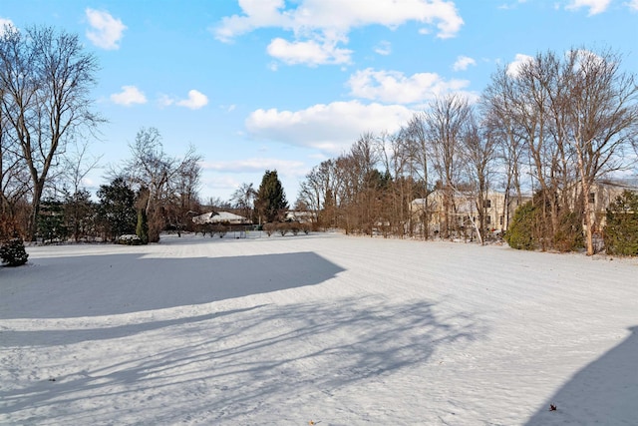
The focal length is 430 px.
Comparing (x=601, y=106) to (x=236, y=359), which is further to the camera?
(x=601, y=106)

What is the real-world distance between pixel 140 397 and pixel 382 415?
2.20 metres

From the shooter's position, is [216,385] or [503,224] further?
[503,224]

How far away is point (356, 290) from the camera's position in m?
10.2

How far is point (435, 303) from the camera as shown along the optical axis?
8.70 m

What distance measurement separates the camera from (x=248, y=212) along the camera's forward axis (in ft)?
231

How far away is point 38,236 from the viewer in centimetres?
2741

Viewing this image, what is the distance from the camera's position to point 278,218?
2415 inches

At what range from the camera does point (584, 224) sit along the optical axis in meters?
19.6

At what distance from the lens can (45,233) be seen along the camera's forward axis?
87.8 ft

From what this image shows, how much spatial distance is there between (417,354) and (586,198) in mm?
18357

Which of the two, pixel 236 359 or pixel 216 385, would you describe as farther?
pixel 236 359

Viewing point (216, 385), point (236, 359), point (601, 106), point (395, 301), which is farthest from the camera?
point (601, 106)

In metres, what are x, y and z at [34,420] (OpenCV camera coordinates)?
(-2.25, 1.64, 3.37)

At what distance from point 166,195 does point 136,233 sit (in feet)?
17.4

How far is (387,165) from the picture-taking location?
45.9m

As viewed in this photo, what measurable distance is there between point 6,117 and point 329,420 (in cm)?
3324

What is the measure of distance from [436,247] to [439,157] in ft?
38.4

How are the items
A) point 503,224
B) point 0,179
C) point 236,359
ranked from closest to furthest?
point 236,359, point 0,179, point 503,224

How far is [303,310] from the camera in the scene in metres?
7.96

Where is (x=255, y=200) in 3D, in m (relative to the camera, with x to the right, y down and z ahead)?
(-9.47, -1.94, 63.66)

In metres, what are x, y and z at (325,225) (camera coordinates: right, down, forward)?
(0.79, 1.57, 51.69)

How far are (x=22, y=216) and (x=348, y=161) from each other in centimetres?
3099
